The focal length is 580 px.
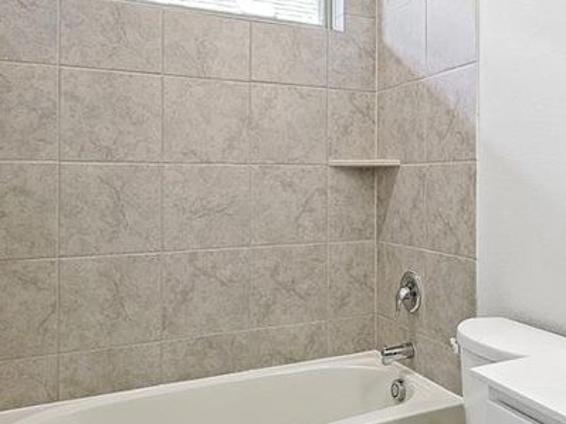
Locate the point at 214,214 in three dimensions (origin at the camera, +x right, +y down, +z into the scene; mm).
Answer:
(-247, 6, 2397)

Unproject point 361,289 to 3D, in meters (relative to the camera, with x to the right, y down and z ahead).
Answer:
(0.36, 0.34, 2.58)

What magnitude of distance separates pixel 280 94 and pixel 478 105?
90 centimetres

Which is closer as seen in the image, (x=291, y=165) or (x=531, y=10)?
(x=531, y=10)

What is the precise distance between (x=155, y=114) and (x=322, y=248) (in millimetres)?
862

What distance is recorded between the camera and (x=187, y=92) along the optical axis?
233 centimetres

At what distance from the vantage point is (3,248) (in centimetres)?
219

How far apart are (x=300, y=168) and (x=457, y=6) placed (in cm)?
93

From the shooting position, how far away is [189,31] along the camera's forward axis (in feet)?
7.63

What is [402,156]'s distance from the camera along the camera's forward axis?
233 cm

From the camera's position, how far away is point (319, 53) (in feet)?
8.13

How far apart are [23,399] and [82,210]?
2.19 ft

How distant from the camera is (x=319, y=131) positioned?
250 centimetres

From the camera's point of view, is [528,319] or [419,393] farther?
[419,393]

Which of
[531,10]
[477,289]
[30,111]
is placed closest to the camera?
[531,10]

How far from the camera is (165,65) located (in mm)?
2309

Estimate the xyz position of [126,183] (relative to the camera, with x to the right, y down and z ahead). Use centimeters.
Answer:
(-55, -11, 230)

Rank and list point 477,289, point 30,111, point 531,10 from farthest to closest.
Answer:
point 30,111 → point 477,289 → point 531,10

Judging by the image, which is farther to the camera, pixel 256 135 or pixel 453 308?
pixel 256 135

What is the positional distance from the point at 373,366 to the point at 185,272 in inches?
33.2

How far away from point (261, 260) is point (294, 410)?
0.61 meters

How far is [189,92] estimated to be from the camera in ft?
7.67

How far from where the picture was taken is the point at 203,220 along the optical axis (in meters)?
2.38
